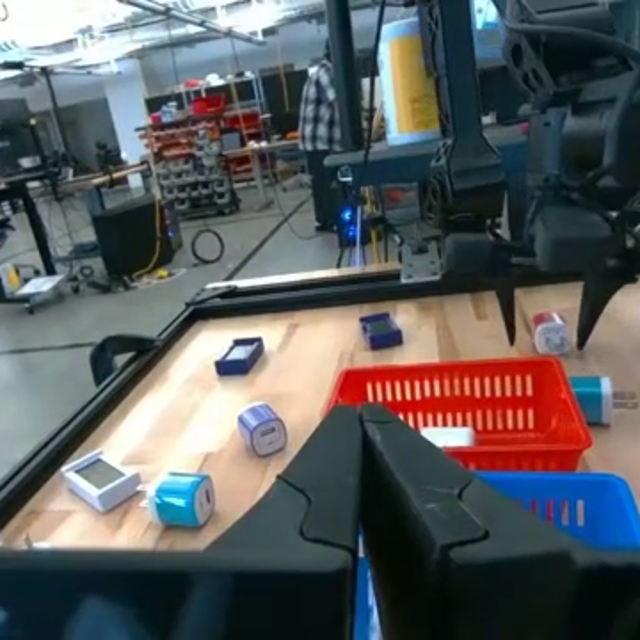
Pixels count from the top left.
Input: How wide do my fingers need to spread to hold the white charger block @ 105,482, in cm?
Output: 3.3 centimeters.
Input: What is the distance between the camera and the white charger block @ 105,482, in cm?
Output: 42.2 centimeters.
